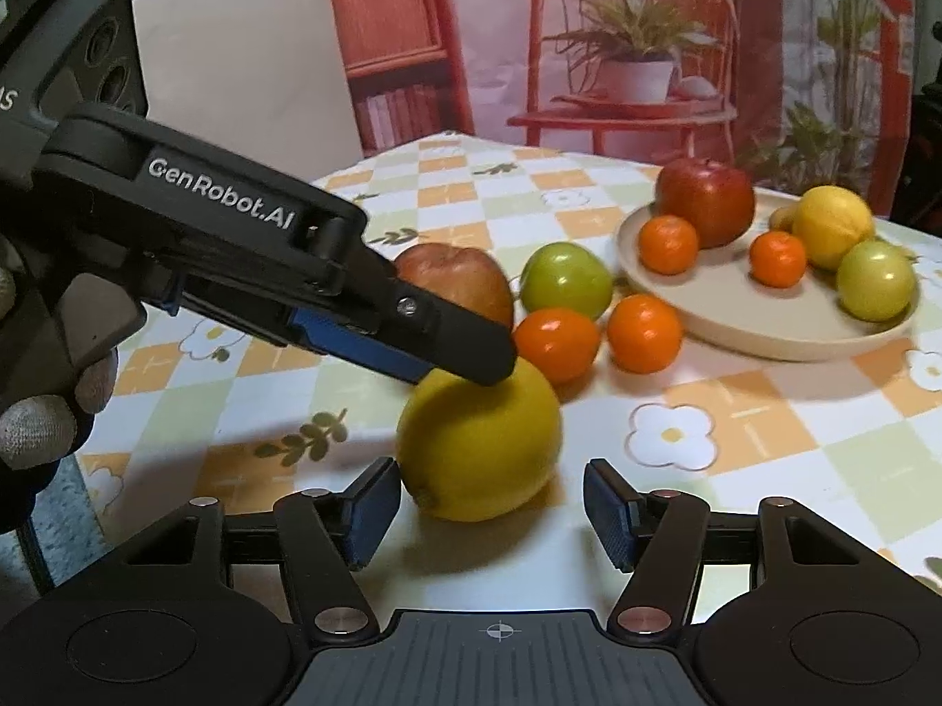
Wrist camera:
the orange @ column 641, row 329/the dark red apple @ column 710, row 195 closer to camera: the orange
the orange @ column 641, row 329 aperture needed: 3.5 centimetres
3D dist the orange @ column 641, row 329 to the dark red apple @ column 710, row 195: 12.8 centimetres
